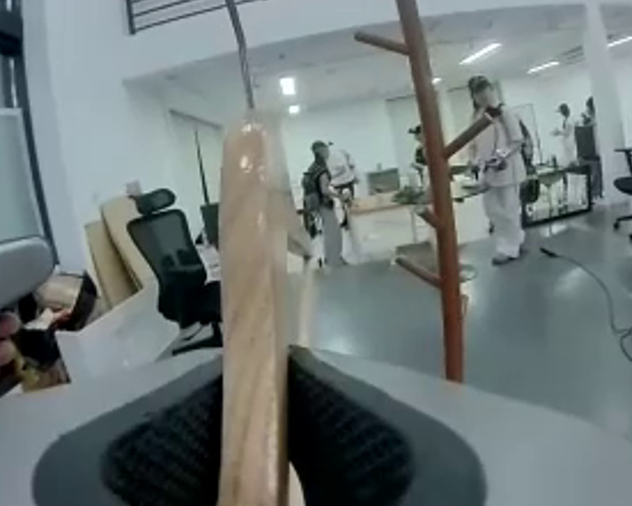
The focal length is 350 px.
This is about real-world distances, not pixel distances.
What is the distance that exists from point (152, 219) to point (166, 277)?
47.1 cm

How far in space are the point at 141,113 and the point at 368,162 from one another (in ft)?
15.395

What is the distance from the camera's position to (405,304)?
302.9 centimetres

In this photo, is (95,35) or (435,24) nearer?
(95,35)

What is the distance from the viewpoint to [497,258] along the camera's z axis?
11.362 ft

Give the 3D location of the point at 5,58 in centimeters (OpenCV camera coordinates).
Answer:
(-275.0, -160.3, 202.0)

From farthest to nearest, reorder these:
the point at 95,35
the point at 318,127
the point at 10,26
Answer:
the point at 318,127 → the point at 95,35 → the point at 10,26

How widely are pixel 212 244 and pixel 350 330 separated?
3.416 metres

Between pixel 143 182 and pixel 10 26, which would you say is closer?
pixel 10 26

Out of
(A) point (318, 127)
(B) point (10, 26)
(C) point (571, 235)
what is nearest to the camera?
(B) point (10, 26)

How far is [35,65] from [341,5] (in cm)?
327.0

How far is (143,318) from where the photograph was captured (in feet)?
8.044

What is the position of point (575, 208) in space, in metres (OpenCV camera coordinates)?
(3.465, -0.438, 4.168)

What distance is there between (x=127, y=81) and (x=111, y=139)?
877mm

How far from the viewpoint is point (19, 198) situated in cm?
224.9

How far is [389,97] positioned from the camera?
677.7cm

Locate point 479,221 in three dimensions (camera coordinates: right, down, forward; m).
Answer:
(2.425, -0.390, 5.034)

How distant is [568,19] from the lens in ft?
12.334

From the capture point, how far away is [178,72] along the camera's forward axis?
360.8 cm

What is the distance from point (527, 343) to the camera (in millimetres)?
2091

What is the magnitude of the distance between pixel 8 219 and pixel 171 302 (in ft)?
5.165

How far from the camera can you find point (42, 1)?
192.2cm
